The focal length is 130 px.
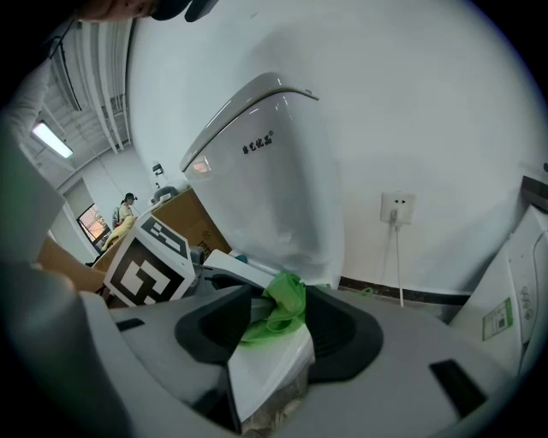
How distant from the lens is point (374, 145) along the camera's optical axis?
0.698ft

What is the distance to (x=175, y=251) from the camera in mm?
99

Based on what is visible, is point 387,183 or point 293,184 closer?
point 293,184

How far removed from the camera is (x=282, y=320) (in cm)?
13.6

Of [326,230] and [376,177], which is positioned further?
[376,177]

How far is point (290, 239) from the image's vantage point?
0.209 meters

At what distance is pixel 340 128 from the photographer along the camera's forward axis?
0.764 feet

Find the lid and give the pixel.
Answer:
(248, 96)

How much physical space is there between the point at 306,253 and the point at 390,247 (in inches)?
12.52

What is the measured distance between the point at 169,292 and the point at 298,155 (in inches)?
6.86

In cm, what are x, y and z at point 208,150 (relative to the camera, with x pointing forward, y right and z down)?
(18.6, -11.3, -12.0)

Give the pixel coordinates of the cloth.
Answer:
[276, 310]

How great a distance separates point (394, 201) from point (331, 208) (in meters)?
0.216

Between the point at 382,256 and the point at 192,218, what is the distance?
0.680 metres

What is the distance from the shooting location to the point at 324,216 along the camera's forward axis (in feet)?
0.550

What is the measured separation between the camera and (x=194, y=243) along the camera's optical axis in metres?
0.448

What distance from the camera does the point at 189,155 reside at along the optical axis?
221 millimetres

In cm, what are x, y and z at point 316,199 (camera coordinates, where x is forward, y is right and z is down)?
(15.2, 4.9, -2.8)

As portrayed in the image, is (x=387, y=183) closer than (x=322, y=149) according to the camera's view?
No
